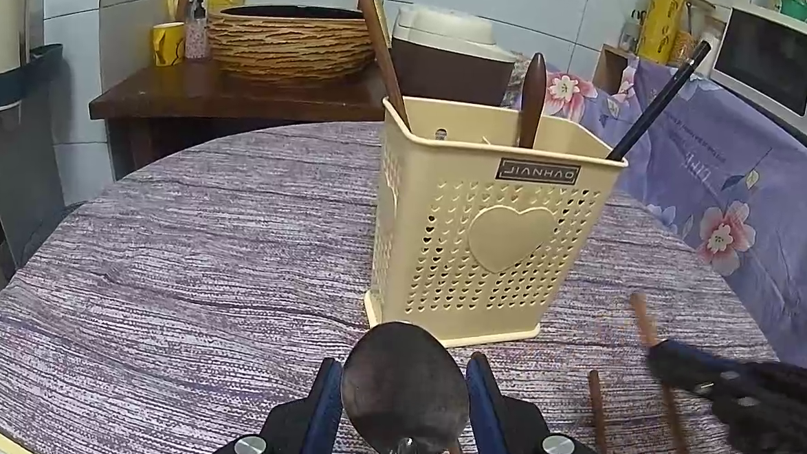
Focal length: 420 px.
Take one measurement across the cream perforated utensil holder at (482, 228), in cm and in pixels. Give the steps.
Real size ≈ 16.7 cm
Opposite edges: (484, 343), (507, 109)
Size in the image = sqrt((507 - 484)^2 + (343 - 109)^2) = 235 px
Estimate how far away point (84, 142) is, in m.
0.71
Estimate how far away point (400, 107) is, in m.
0.23
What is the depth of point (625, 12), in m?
1.04
